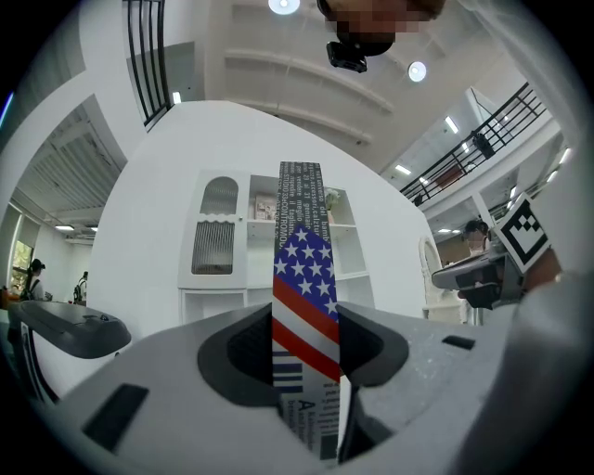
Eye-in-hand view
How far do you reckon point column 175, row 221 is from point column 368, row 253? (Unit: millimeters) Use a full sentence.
The actual distance between point column 175, row 221 and point column 368, row 253 is close to 1436 millimeters.
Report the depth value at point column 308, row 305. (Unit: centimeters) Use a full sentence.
The distance between the lens and point column 308, row 305 is 9.1 centimeters.
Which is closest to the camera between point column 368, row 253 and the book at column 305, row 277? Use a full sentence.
Of point column 368, row 253 and the book at column 305, row 277, the lower depth value goes to the book at column 305, row 277.
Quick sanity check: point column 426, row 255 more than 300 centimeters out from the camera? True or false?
False
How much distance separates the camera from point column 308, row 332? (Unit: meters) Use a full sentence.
The range from the camera to point column 308, row 332 is 0.085 meters.
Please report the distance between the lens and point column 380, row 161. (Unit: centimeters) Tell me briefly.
Point column 380, row 161 sits 478.0 centimeters from the camera.
